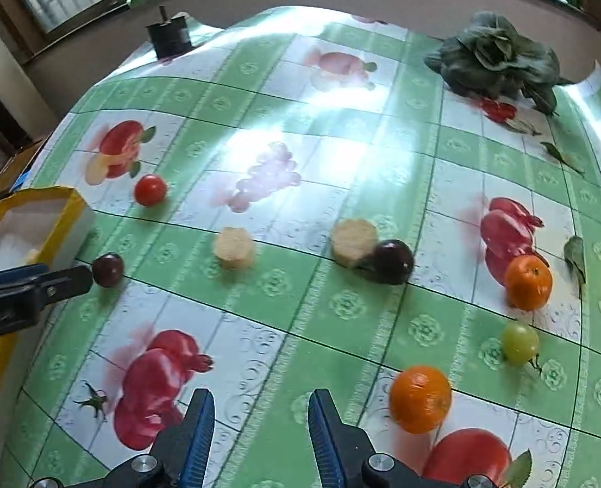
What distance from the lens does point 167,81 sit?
36.7cm

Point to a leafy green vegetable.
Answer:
(496, 57)

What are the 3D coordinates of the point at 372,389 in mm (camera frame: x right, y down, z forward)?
(43, 81, 176)

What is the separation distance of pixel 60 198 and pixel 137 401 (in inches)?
9.00

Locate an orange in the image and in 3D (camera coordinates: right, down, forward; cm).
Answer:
(420, 399), at (6.1, 7.2, 14.4)

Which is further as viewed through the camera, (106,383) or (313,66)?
(313,66)

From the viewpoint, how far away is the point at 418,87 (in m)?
0.36

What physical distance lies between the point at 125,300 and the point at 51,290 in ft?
0.28

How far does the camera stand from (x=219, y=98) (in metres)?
0.36

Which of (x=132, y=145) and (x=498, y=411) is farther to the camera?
(x=132, y=145)

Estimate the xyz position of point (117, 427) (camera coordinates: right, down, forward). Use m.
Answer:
(-0.122, 0.119, 0.175)

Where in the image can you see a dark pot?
(170,37)

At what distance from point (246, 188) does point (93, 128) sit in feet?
0.81

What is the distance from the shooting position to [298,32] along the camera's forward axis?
1.340 ft

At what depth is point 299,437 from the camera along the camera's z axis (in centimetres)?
16.4

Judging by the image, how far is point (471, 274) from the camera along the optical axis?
0.21 meters

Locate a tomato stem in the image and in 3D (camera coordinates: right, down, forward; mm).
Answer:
(94, 400), at (-148, 108, 188)

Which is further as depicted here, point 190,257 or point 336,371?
point 190,257

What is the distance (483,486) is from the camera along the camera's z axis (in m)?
0.06

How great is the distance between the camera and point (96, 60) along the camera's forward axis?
1269mm

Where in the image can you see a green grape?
[519,342]

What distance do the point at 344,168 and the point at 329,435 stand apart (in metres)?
0.23
